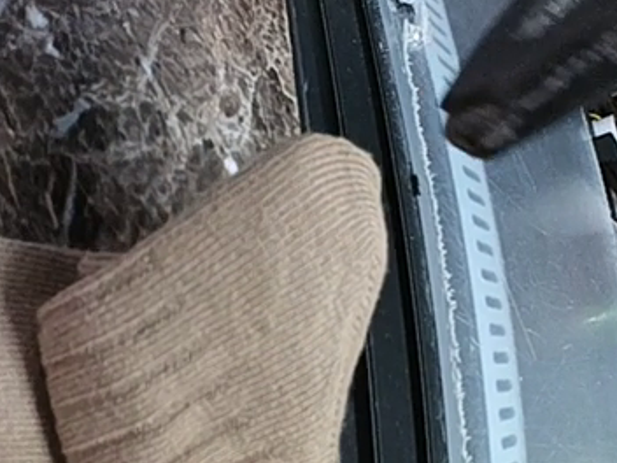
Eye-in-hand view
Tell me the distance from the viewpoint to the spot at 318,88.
~0.176 m
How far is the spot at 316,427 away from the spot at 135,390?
~0.029 m
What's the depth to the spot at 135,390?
~0.078 m
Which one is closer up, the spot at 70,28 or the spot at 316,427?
the spot at 316,427
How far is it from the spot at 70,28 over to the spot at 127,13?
~0.017 m
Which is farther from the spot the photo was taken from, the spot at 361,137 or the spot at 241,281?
the spot at 361,137
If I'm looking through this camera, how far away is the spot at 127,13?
~0.123 m
